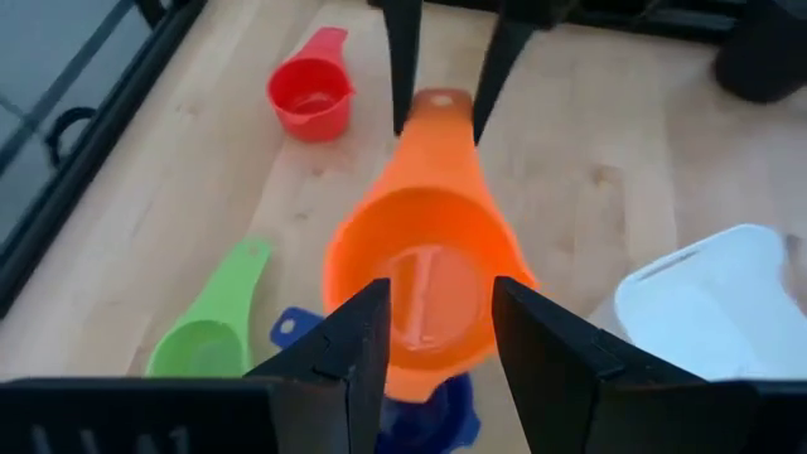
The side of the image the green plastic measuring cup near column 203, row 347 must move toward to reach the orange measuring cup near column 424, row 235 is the right.
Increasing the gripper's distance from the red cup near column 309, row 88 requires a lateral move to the right.
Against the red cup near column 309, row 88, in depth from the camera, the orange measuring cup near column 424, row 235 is closer.
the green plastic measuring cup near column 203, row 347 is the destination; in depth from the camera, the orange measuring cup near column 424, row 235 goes farther
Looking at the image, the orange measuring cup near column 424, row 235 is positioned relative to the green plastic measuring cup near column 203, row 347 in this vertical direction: up.
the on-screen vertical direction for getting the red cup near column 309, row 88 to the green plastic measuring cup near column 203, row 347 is down
